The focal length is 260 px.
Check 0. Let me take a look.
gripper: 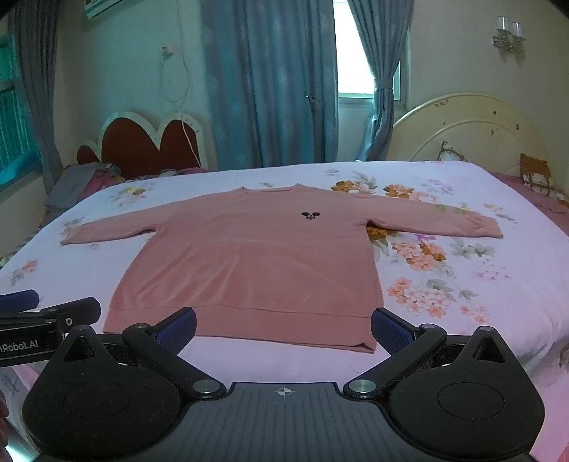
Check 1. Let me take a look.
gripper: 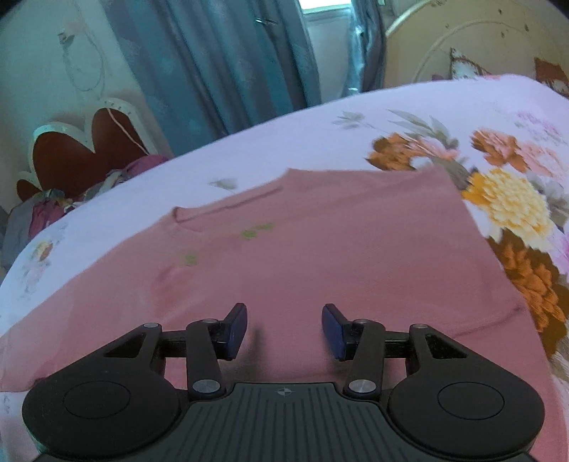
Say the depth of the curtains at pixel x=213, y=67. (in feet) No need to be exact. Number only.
3
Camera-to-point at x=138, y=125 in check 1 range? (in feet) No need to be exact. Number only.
4
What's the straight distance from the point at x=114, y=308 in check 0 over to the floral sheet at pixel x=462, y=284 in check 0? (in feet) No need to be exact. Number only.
2
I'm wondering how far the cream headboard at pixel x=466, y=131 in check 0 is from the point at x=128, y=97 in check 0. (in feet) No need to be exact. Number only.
8
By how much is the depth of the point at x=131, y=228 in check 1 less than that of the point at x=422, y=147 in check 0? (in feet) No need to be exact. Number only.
4
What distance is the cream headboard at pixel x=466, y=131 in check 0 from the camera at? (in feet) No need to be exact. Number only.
5
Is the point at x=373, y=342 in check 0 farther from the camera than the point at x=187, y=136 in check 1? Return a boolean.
False
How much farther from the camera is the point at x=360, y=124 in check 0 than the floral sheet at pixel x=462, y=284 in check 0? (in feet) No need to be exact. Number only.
4
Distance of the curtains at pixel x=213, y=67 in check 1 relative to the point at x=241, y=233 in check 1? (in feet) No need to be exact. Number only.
4
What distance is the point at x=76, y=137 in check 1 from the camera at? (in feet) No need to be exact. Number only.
4
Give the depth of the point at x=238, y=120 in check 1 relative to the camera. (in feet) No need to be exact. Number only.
4
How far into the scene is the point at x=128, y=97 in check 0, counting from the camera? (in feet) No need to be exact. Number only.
5
